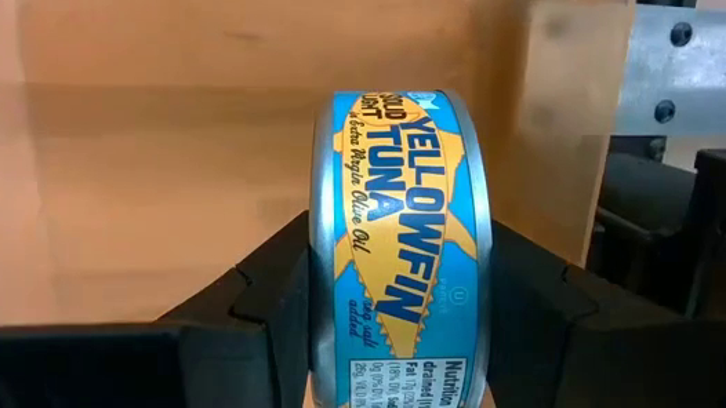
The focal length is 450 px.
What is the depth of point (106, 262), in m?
0.18
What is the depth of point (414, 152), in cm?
8.9
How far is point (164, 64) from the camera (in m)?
0.16
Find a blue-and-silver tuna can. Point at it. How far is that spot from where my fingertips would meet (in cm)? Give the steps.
Where the fingertips would meet: at (397, 232), depth ≈ 10.9 cm
Blue-and-silver tuna can: at (400, 215), depth ≈ 8.3 cm
Ahead = object depth - fingertip depth = 8.3 - 10.9 = -2.6 cm
Right of the fingertips ≈ -0.2 cm
Down from the fingertips ≈ -0.7 cm
Distance = √(ahead² + right² + down²) = √((-2.6)² + (-0.2)² + (-0.7)²) = 2.7 cm
